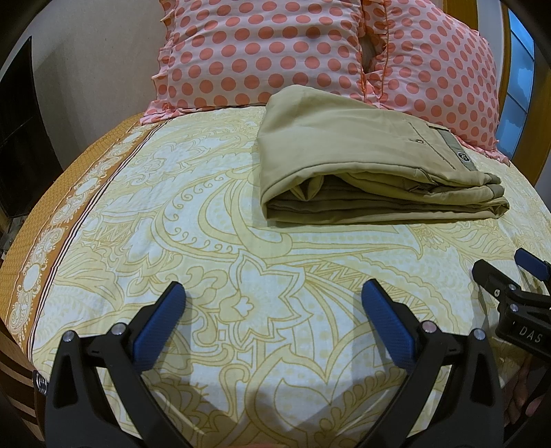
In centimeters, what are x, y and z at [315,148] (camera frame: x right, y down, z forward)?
(3.2, -5.9, 15.3)

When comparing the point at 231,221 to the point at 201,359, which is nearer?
the point at 201,359

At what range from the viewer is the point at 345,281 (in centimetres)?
11.1

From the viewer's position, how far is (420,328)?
0.060 meters

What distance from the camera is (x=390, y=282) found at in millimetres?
109

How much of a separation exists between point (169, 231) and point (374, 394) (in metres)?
0.161

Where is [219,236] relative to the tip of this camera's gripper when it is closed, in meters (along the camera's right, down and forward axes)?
(-0.035, -0.028, 0.004)

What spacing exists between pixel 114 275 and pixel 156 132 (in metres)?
0.287

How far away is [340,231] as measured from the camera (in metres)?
0.137

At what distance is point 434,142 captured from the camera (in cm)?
22.0

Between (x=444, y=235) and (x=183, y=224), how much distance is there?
0.207 meters

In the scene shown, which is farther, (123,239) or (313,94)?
(313,94)

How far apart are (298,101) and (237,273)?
223 millimetres

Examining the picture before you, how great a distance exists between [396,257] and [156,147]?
307 mm

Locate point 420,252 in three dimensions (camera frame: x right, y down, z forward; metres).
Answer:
(0.103, 0.019, 0.123)

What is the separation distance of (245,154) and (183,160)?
0.233 feet

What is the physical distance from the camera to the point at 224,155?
0.212 m

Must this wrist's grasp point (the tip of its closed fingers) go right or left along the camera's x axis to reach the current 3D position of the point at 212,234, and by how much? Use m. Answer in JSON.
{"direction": "left", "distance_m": 0.041}

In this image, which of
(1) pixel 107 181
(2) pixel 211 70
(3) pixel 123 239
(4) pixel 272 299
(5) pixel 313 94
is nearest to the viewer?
(4) pixel 272 299

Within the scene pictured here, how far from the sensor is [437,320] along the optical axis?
0.088 metres

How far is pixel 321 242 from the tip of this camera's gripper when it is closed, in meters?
0.039

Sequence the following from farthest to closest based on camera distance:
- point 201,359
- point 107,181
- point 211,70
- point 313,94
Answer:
point 211,70 > point 313,94 > point 107,181 > point 201,359

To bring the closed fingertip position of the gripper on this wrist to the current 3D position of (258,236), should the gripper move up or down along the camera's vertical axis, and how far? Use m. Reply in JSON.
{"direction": "up", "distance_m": 0.028}

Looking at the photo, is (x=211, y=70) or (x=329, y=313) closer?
(x=329, y=313)

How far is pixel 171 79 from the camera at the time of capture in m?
0.320

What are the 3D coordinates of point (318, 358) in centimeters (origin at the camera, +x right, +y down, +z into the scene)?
(2.1, 6.2, 8.4)

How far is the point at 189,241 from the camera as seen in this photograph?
132mm
